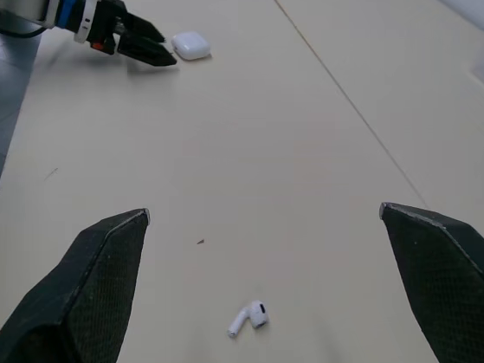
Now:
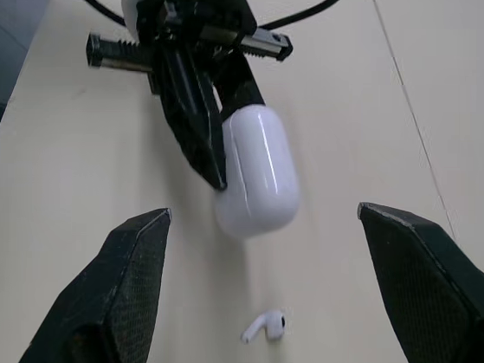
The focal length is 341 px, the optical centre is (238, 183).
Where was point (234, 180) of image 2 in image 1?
moved
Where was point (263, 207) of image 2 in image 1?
moved
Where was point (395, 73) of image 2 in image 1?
[330, 82]
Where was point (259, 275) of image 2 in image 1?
[235, 276]
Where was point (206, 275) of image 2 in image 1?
[185, 286]
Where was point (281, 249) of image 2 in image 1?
[252, 249]
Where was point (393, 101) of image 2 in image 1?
[333, 105]
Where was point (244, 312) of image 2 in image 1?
[227, 310]
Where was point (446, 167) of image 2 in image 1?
[397, 145]
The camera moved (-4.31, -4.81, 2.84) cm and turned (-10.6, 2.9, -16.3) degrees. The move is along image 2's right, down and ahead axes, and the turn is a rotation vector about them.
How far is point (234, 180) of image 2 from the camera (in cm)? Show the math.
Match in image 1: it moved, so can't triangulate
Depth ≈ 13.9 cm
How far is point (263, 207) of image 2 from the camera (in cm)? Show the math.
Match in image 1: it moved, so can't triangulate
Depth ≈ 13.0 cm
